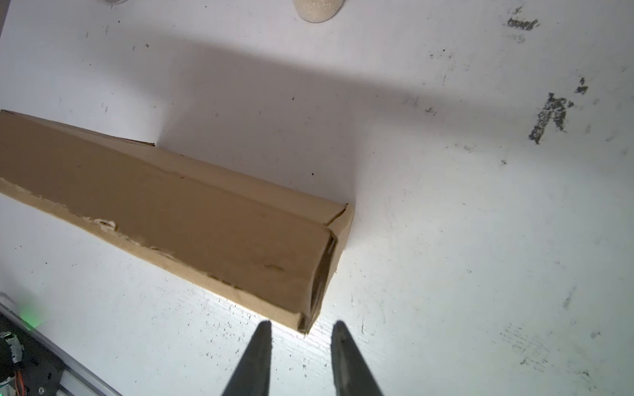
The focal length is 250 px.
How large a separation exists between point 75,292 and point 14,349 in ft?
0.412

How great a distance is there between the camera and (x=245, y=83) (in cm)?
31.6

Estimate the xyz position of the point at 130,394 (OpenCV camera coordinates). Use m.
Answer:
(-0.257, 0.252, 0.339)

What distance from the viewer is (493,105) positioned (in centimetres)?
26.5

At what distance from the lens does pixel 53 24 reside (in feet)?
1.253

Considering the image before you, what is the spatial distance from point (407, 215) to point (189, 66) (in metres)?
0.334

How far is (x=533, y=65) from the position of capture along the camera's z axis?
0.850ft

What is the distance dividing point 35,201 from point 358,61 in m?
0.294

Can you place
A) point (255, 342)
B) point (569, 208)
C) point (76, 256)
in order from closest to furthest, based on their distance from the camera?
point (255, 342), point (569, 208), point (76, 256)

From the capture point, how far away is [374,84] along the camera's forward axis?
0.940 feet

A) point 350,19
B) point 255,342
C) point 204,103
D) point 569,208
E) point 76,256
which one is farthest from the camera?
point 76,256

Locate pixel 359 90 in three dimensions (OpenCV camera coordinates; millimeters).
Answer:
(47, -115, 289)

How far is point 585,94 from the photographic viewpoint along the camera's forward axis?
0.251 m

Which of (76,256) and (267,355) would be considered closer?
(267,355)

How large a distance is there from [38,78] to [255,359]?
0.591m

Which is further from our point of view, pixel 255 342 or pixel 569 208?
pixel 569 208

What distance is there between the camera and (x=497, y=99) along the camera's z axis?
264 millimetres

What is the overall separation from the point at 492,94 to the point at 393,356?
275 millimetres

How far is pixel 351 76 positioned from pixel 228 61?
16.2 centimetres

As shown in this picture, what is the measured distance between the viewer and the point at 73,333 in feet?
1.181

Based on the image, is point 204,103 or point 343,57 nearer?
point 343,57

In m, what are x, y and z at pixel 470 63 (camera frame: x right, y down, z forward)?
(0.159, -0.131, 0.269)

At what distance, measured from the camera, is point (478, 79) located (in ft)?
0.878
